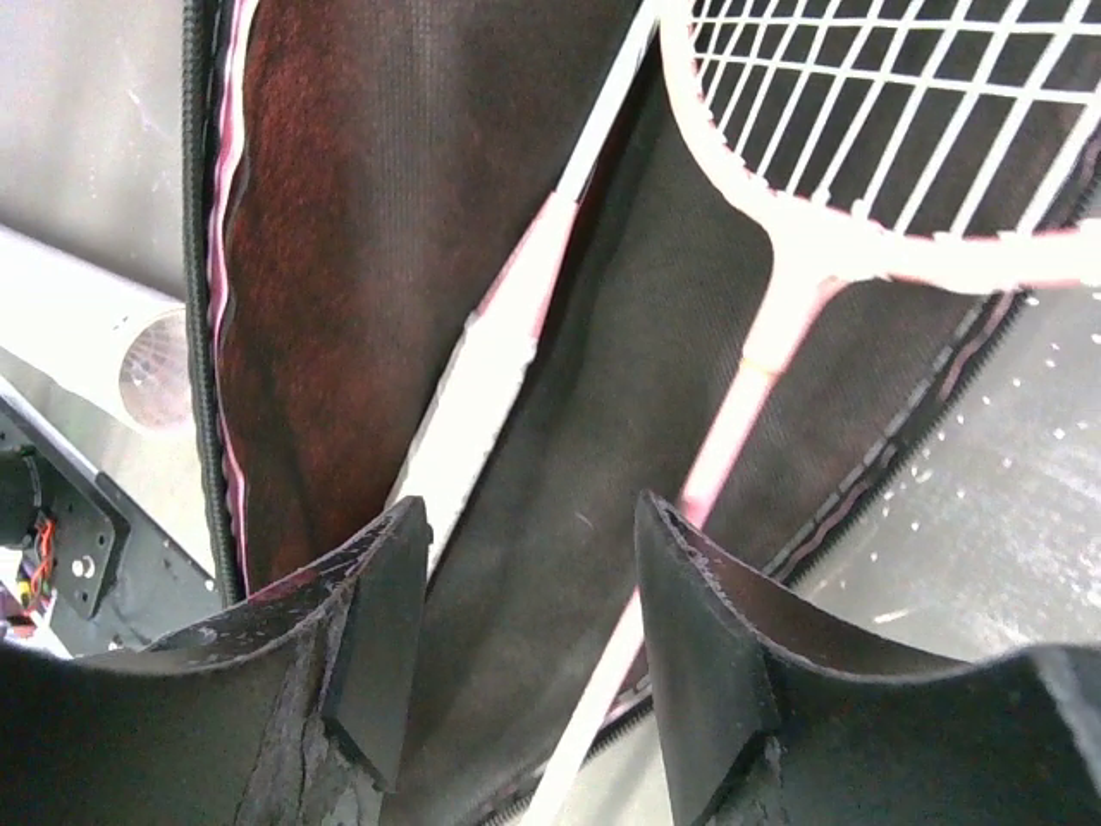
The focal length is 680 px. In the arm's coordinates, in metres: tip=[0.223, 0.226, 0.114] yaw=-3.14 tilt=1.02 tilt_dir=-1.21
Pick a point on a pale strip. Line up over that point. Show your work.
Pale strip: pixel (516, 327)
Going straight down, the gripper lands at: (679, 490)
Gap right in the image ≈ -0.034 m
Gap up in the image ≈ 0.051 m
Image right, in the arm's axes = (cos(yaw), sin(yaw)) = (cos(-3.14), sin(-3.14)) = (-1.000, -0.002)
Image up, in the arm's axes = (-sin(yaw), cos(yaw)) = (0.002, -1.000)
Move = gap right * image right + gap up * image up = -0.034 * (-1.000, -0.002) + 0.051 * (0.002, -1.000) = (0.034, -0.051) m
Target = tip + move = (0.223, 0.226) + (0.034, -0.051) = (0.257, 0.175) m
Length of the move = sqrt(0.034^2 + (-0.051)^2) = 0.061 m
Lined up before the move (within 0.02 m)? 0.061 >= 0.02, so no
